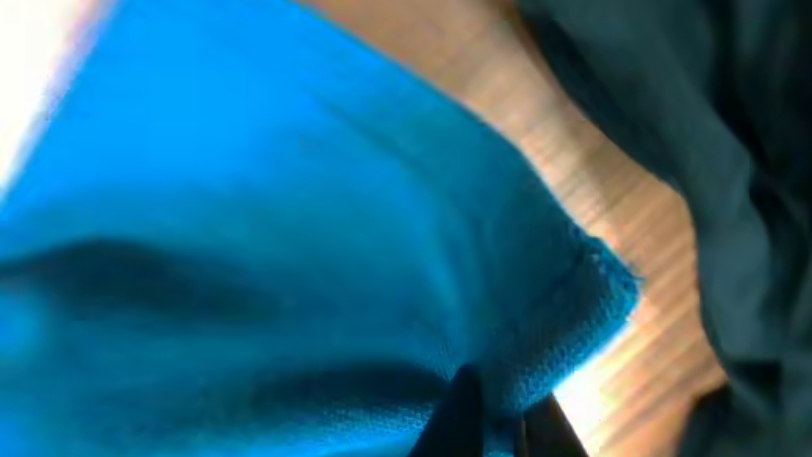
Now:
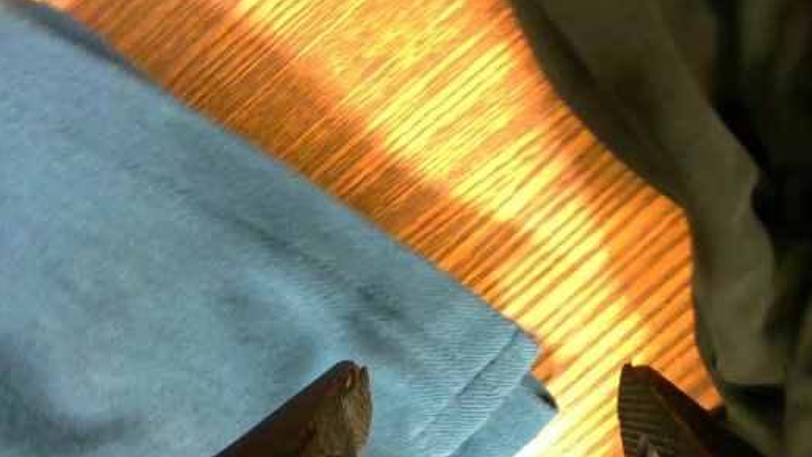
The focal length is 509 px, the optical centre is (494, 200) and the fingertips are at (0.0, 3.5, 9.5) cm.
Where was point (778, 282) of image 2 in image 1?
[773, 263]
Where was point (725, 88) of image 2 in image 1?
[722, 85]
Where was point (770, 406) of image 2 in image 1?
[767, 381]
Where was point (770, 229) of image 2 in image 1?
[765, 215]
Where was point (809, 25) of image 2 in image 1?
[798, 30]
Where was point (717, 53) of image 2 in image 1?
[715, 58]
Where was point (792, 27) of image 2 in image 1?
[782, 31]
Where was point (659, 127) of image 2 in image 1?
[660, 122]
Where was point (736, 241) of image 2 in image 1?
[733, 226]
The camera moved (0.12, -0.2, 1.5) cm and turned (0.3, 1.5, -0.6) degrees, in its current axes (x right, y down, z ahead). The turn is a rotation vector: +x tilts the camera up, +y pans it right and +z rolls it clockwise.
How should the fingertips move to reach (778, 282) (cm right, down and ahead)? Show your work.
In image 1: (773, 263)
Lens distortion: small
Without the rotation = (773, 263) rotated by (-0.3, -1.5, 0.6) degrees = (755, 268)
Parallax in x = 755 - 778 = -23 px
Pixels from centre = 755 - 494 = 261 px
Depth = (focal length * move right - pixels from centre * move ahead) / parallax = (509 * 0.12 - 261 * 1.5) / (-23) = (61.08 - 391.5) / (-23) = -330.42 / (-23) = 14.4 cm
Right of the camera = (x - centre x) * depth / focal length = (778 - 494) * 14.4 / 509 = 8.0 cm
Down from the camera = (y - centre y) * depth / focal length = (282 - 200) * 14.4 / 509 = 2.3 cm
From the fingertips = (right, down, depth) - fingertips = (8.0, 2.3, 14.4) - (0.0, 3.5, 9.5) = (8.0, -1.2, 4.9) cm
If I closed now, would that point be between the fingertips? no
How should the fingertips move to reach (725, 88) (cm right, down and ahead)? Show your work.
In image 1: (722, 85)
Lens distortion: small
Without the rotation = (722, 85) rotated by (-0.3, -1.5, 0.6) degrees = (707, 91)
Parallax in x = 707 - 725 = -18 px
Pixels from centre = 707 - 494 = 213 px
Depth = (focal length * move right - pixels from centre * move ahead) / parallax = (509 * 0.12 - 213 * 1.5) / (-18) = (61.08 - 319.5) / (-18) = -258.42 / (-18) = 14.4 cm
Right of the camera = (x - centre x) * depth / focal length = (725 - 494) * 14.4 / 509 = 6.5 cm
Down from the camera = (y - centre y) * depth / focal length = (88 - 200) * 14.4 / 509 = -3.2 cm
From the fingertips = (right, down, depth) - fingertips = (6.5, -3.2, 14.4) - (0.0, 3.5, 9.5) = (6.5, -6.7, 4.9) cm
If I closed now, would that point be between the fingertips? no
